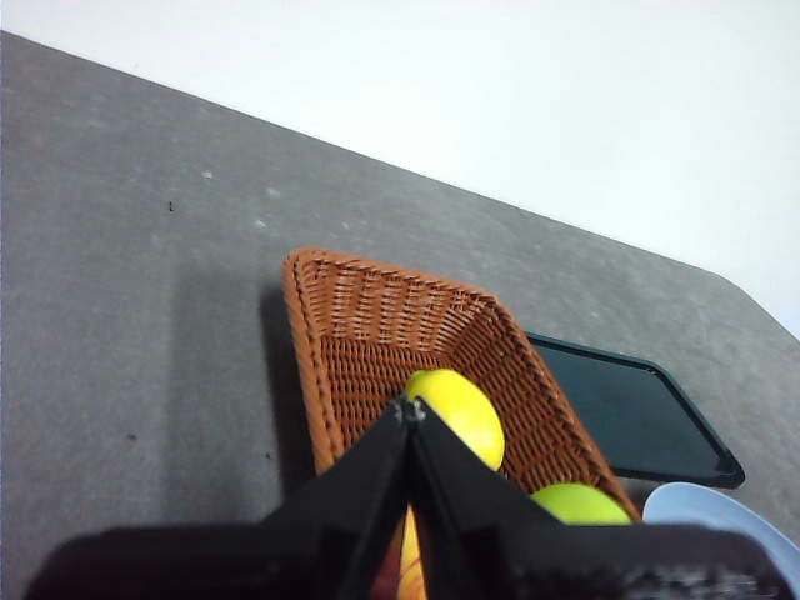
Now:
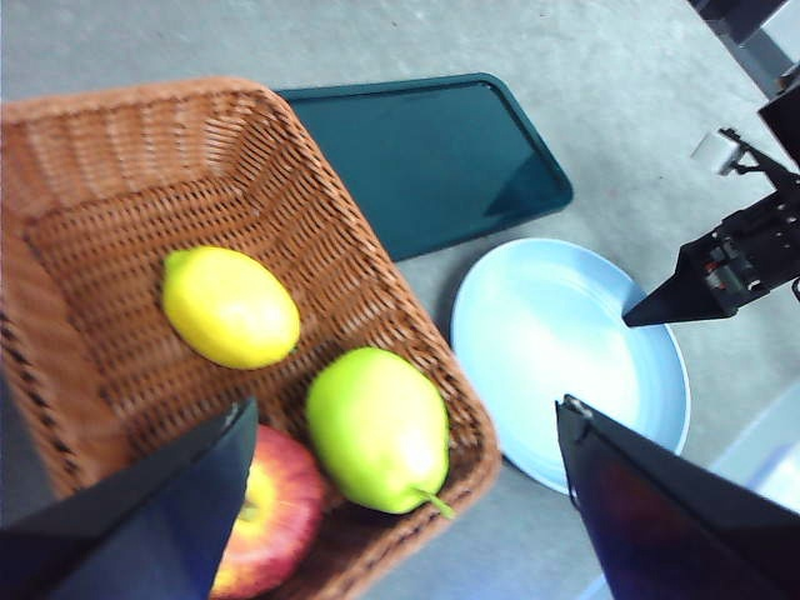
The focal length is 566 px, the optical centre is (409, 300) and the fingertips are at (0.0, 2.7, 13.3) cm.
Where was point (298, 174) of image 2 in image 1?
[509, 358]
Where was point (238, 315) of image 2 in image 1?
[463, 424]
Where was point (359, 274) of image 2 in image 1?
[555, 440]
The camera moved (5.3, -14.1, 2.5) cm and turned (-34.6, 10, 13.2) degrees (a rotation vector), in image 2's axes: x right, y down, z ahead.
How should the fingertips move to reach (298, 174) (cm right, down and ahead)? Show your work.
Same point in image 1: (509, 358)
Lens distortion: small
With the camera's turn undone = (509, 358) rotated by (34.6, -10, -13.2) degrees = (382, -23)
Parallax in y = -23 - 174 = -197 px
Pixels from centre = -23 - 300 = -323 px
Depth = (focal length * move down - pixels from centre * move ahead) / parallax = (566 * (-14.1) - (-323) * 2.5) / (-197) = (-7980.6 - (-807.5)) / (-197) = -7173.1 / (-197) = 36.4 cm
Right of the camera = (x - centre x) * depth / focal length = (298 - 409) * 36.4 / 566 = -7.1 cm
Down from the camera = (y - centre y) * depth / focal length = (174 - 300) * 36.4 / 566 = -8.1 cm
From the fingertips = (right, down, depth) - fingertips = (-7.1, -8.1, 36.4) - (0.0, 2.7, 13.3) = (-7.1, -10.8, 23.1) cm
Is that point where the fingertips would close? no
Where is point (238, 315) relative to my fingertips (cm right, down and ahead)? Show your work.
Same point in image 1: (463, 424)
Lens distortion: small
With the camera's turn undone = (463, 424) rotated by (34.6, -10, -13.2) degrees = (348, 66)
Parallax in y = 66 - 315 = -249 px
Pixels from centre = 66 - 300 = -234 px
Depth = (focal length * move down - pixels from centre * move ahead) / parallax = (566 * (-14.1) - (-234) * 2.5) / (-249) = (-7980.6 - (-585)) / (-249) = -7395.6 / (-249) = 29.7 cm
Right of the camera = (x - centre x) * depth / focal length = (238 - 409) * 29.7 / 566 = -9.0 cm
Down from the camera = (y - centre y) * depth / focal length = (315 - 300) * 29.7 / 566 = 0.8 cm
From the fingertips = (right, down, depth) - fingertips = (-9.0, 0.8, 29.7) - (0.0, 2.7, 13.3) = (-9.0, -1.9, 16.4) cm
Is that point where the fingertips would close? no
